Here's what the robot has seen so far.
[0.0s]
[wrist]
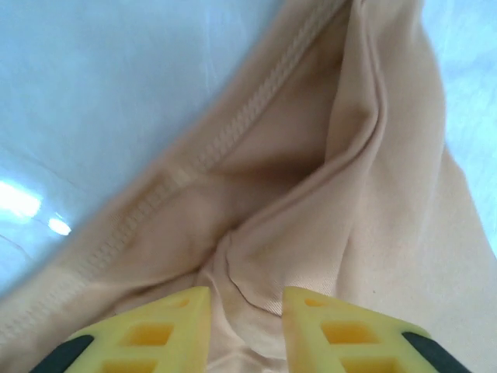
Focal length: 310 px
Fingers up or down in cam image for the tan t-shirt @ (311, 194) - Up
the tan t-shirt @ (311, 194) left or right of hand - Right
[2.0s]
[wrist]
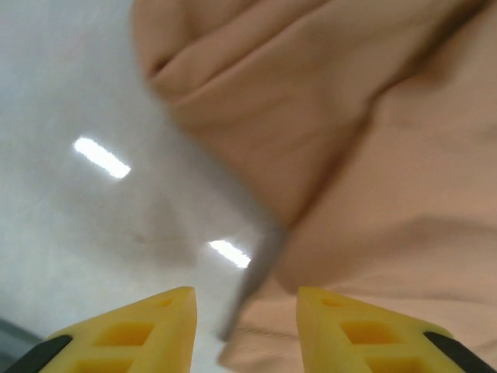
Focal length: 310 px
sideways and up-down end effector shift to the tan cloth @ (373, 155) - Right: 4.1 cm, up: 3.8 cm
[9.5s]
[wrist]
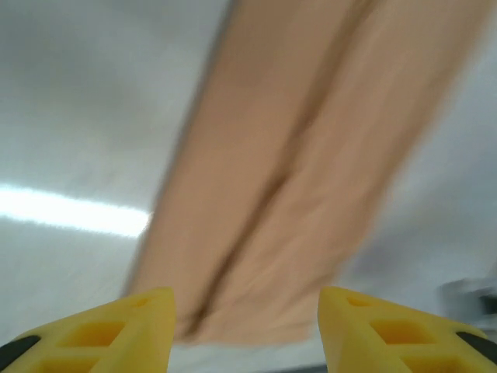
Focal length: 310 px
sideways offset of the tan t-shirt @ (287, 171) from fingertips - Right: 3.0 cm
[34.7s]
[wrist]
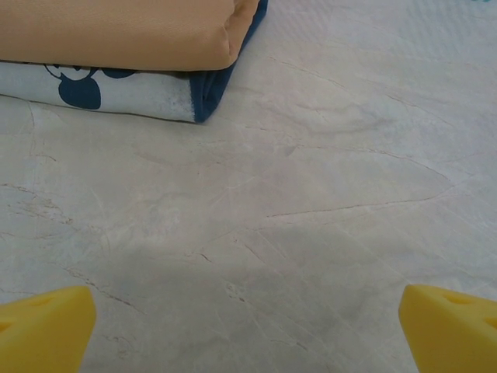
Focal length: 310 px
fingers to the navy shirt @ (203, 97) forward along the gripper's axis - 13.1 cm
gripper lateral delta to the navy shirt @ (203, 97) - Left: 2.6 cm
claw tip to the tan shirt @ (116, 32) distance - 16.3 cm
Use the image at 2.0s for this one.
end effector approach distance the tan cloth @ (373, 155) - 2.5 cm
